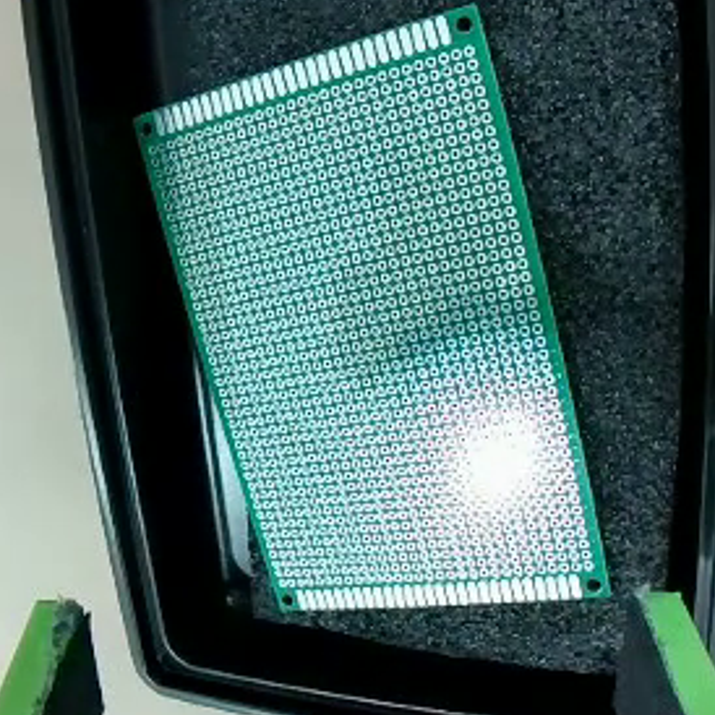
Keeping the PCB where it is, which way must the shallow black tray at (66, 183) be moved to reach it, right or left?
Right
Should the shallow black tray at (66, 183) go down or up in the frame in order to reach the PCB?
Down
